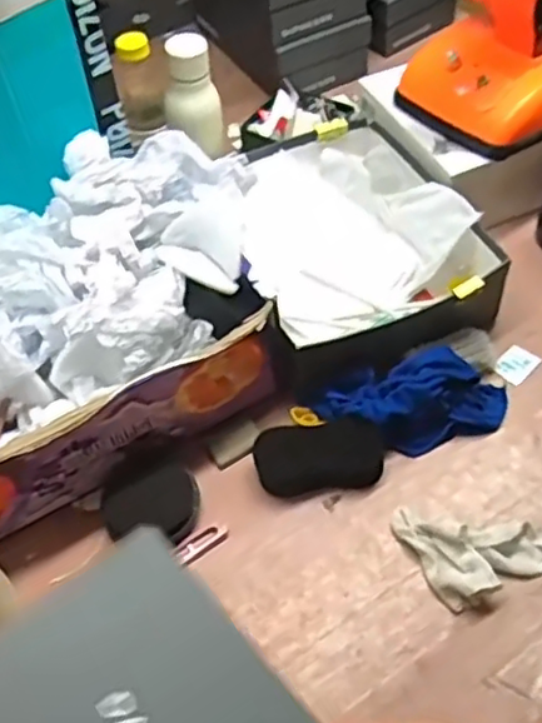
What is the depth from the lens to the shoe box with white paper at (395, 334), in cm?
90.9
